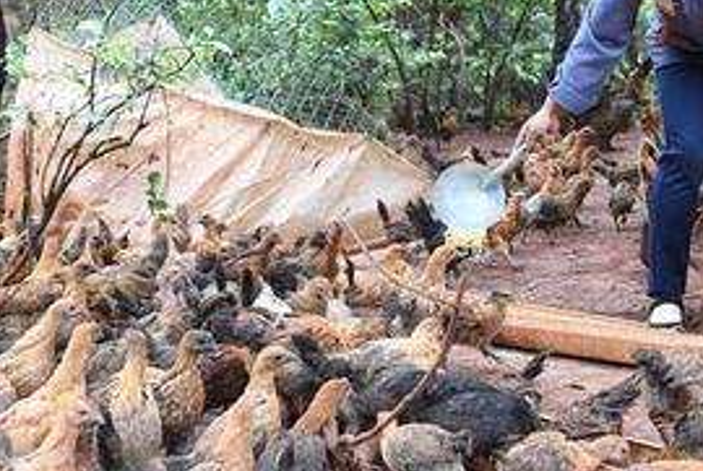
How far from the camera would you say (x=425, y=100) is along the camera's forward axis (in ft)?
40.3

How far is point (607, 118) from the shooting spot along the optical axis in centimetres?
1079

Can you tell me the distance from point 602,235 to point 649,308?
2.54m

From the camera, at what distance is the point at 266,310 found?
616 centimetres

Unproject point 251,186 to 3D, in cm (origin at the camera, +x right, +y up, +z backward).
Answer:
(-61, 30, -848)

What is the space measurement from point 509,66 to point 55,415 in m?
8.68

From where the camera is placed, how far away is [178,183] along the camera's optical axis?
28.1 feet

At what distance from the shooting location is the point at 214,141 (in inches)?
336

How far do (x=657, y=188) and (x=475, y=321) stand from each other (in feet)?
2.91

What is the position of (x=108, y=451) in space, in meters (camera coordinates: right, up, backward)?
(-0.74, -0.65, -4.32)

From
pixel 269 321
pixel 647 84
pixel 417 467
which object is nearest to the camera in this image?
pixel 417 467

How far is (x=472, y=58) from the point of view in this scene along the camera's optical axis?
1272 cm

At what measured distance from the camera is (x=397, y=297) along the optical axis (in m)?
6.19

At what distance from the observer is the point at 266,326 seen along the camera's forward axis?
5.68 meters

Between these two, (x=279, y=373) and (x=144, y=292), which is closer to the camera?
(x=279, y=373)

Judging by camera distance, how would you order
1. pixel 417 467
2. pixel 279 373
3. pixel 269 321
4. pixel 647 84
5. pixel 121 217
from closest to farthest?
pixel 417 467
pixel 279 373
pixel 269 321
pixel 121 217
pixel 647 84

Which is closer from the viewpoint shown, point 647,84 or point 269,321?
point 269,321

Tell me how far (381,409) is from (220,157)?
4051mm

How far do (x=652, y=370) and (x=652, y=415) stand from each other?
144 mm

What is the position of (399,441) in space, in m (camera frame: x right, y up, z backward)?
(0.14, -0.60, -4.12)

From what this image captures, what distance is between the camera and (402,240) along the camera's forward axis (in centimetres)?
800

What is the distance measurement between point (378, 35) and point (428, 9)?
177 cm

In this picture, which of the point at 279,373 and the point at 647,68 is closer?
the point at 279,373
